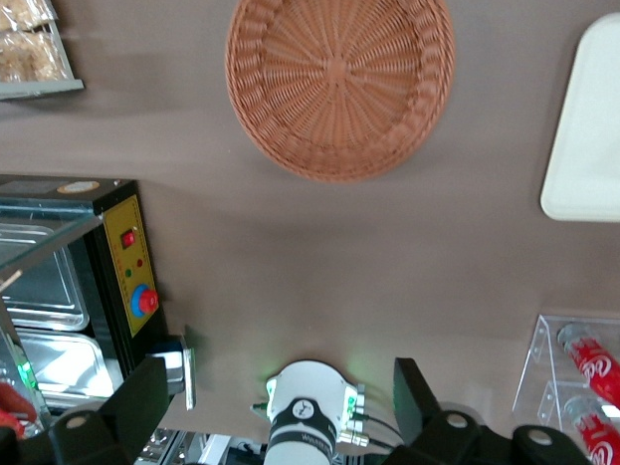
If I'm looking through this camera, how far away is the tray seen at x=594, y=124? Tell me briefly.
I'd estimate 522 mm.
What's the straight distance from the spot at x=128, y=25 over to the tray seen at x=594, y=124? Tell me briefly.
Roughly 667 mm.
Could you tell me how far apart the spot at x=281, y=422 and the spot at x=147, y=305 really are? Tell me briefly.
approx 310 mm
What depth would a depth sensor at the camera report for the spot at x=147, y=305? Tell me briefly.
Estimated at 682 mm.
